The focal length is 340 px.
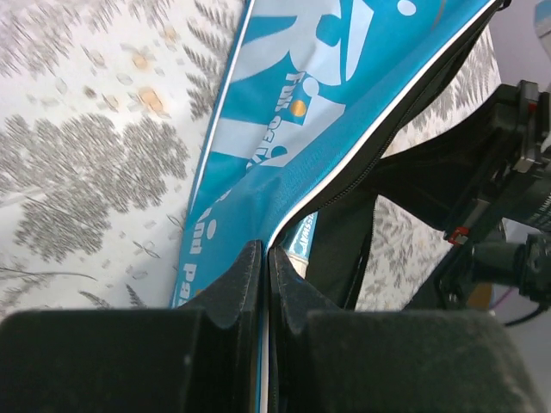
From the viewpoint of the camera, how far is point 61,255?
0.680 ft

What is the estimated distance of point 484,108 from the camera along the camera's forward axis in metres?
0.220

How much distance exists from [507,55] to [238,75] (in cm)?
53.8

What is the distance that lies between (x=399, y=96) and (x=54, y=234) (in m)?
0.209

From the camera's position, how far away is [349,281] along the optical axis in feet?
1.112

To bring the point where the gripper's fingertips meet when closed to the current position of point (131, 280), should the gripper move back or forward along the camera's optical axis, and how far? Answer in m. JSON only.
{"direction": "forward", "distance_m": 0.081}

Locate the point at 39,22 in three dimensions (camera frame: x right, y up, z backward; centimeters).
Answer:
(-13.7, 11.1, -19.9)

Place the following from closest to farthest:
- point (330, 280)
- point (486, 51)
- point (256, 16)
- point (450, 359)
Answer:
point (450, 359), point (256, 16), point (330, 280), point (486, 51)

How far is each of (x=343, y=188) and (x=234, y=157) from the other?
0.110 meters

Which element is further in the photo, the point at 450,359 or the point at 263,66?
the point at 263,66

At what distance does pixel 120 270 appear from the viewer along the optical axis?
8.91 inches

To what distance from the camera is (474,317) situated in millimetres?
34

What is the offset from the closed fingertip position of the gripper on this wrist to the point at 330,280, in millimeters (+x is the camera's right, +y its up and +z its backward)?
(60, -49, -171)

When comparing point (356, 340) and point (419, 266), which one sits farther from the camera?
point (419, 266)

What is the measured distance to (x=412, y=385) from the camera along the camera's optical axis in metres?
0.029

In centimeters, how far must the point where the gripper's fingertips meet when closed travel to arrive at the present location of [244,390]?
8.7

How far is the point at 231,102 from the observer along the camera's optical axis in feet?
0.832

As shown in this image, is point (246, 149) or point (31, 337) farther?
point (246, 149)

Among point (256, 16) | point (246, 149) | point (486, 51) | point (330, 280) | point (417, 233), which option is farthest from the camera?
point (486, 51)

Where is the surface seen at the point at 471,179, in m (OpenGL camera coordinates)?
(0.134, 0.020, -0.222)

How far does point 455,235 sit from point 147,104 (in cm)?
24.0

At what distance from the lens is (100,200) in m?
0.219

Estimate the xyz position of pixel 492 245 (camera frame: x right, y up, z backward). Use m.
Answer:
(0.310, -0.050, -0.464)

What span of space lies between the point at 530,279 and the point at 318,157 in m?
0.400

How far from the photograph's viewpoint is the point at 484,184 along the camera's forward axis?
0.715 feet

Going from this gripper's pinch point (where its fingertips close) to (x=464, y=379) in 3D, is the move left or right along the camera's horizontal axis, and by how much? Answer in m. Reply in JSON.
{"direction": "right", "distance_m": 0.019}

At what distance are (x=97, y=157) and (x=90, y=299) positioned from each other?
0.304 ft
